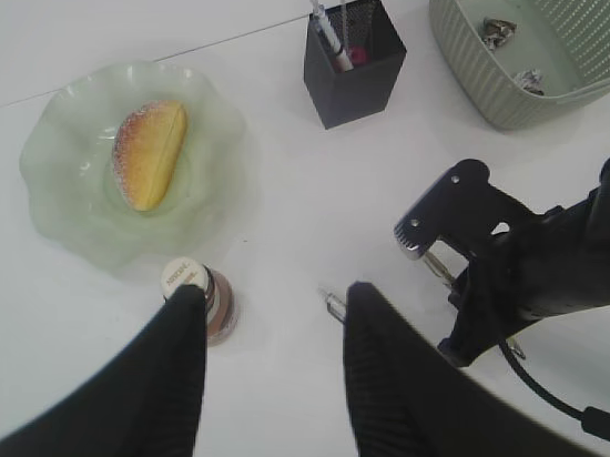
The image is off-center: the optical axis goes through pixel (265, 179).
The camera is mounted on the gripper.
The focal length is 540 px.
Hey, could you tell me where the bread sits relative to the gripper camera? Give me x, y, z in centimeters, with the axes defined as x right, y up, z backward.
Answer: (-11.2, 4.1, -52.7)
